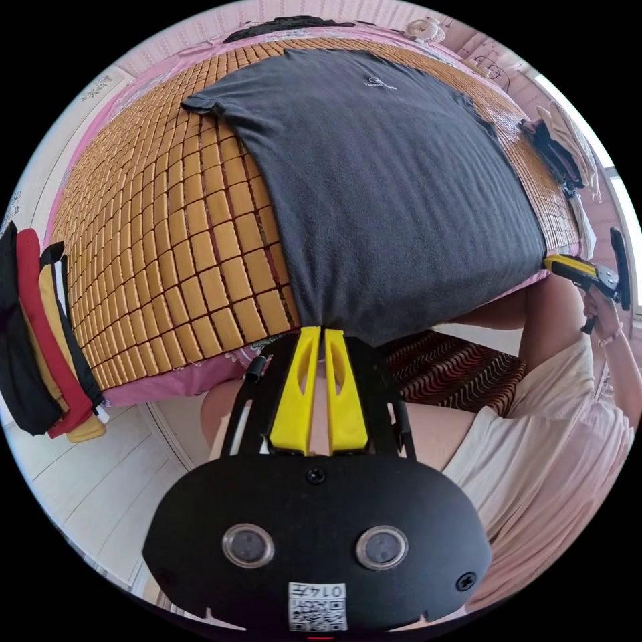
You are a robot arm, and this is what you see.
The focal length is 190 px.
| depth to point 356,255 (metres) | 0.191 |
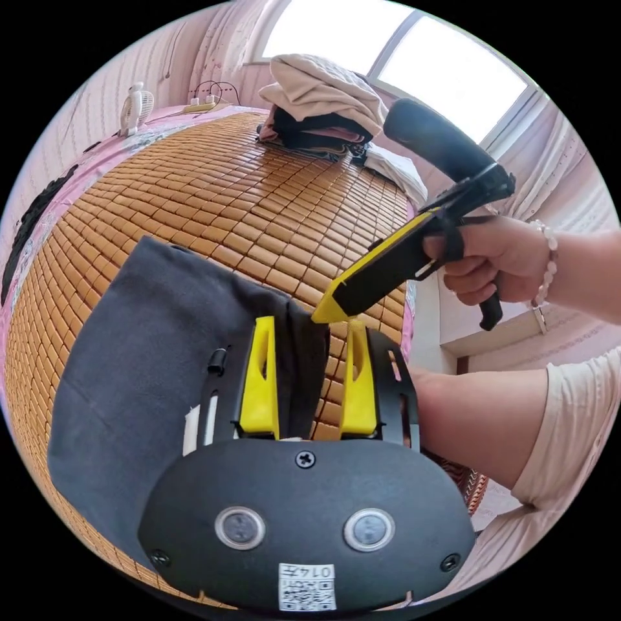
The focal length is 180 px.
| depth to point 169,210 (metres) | 0.269 |
